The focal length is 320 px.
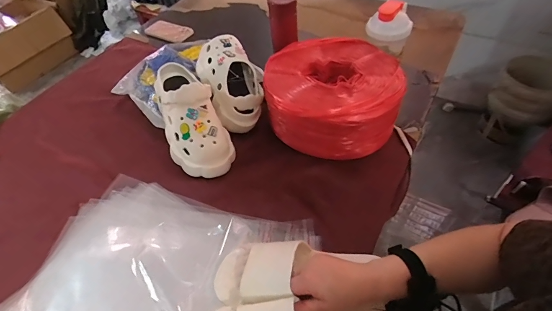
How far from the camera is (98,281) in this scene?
1.812ft

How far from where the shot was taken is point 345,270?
16.84 inches

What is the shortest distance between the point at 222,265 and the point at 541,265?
0.412 meters

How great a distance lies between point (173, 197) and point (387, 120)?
455mm

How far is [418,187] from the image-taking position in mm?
1579

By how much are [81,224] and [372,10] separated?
1.106m

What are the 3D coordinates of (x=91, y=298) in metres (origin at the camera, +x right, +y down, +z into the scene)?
(-0.310, 0.239, 0.533)

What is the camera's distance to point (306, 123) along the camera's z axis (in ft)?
2.020

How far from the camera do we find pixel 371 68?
0.669 metres

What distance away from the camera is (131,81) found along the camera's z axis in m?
0.879

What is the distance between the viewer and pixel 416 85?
0.837 m

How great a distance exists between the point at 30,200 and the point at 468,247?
86.0cm

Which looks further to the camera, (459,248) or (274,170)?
(274,170)

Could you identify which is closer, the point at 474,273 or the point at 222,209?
the point at 474,273

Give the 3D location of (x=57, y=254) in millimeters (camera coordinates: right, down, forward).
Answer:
(-399, 181, 581)

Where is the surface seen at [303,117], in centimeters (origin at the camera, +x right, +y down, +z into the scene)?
(5.3, -7.2, 60.5)

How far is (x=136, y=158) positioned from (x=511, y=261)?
2.361 feet

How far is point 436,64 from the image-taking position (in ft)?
3.810

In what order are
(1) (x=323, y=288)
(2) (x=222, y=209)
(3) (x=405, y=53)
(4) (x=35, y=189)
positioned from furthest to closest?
(3) (x=405, y=53) → (4) (x=35, y=189) → (2) (x=222, y=209) → (1) (x=323, y=288)

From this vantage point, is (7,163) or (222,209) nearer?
(222,209)

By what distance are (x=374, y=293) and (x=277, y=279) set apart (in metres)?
0.129

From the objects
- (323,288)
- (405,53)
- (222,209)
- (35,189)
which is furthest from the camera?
(405,53)

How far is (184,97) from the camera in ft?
2.120
